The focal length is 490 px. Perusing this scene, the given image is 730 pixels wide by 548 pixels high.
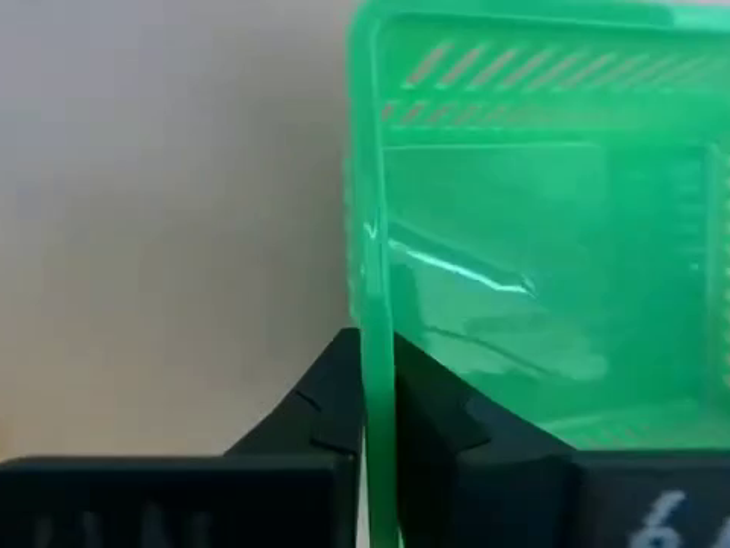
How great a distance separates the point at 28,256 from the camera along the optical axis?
0.429 ft

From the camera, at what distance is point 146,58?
0.131 metres

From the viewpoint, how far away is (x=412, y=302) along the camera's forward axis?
15.0 centimetres

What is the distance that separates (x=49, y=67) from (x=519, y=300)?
5.97 inches

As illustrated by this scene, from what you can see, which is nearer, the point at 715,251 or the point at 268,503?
the point at 268,503

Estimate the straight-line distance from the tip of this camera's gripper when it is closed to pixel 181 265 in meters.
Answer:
0.066

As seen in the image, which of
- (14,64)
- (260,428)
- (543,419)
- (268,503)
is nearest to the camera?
(268,503)

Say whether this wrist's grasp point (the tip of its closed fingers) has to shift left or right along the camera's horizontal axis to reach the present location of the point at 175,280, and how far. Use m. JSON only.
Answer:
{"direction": "left", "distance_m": 0.057}

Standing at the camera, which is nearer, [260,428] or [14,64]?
[260,428]

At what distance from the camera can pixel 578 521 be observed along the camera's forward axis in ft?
0.127

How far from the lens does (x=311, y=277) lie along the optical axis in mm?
144

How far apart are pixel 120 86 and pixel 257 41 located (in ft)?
0.130

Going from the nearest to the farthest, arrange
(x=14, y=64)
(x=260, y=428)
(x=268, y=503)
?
(x=268, y=503) → (x=260, y=428) → (x=14, y=64)

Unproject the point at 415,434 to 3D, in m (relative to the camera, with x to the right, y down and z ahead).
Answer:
(0.008, 0.024, 0.075)

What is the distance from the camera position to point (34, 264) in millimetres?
131

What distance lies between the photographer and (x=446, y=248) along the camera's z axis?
5.98 inches

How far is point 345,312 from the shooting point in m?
0.147

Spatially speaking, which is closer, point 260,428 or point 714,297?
point 260,428

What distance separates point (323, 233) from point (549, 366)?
0.278 feet

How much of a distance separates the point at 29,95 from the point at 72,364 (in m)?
0.076

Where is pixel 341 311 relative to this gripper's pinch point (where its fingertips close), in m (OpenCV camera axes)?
(-0.010, -0.008, 0.037)

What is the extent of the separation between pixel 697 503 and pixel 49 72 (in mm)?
159

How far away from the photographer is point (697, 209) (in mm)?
169

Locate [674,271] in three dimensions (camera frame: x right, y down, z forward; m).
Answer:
(0.102, -0.001, 0.169)

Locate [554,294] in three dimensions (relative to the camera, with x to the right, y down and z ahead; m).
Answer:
(0.060, 0.007, 0.161)

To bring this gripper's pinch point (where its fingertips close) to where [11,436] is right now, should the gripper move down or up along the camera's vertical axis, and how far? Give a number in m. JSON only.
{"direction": "down", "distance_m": 0.028}
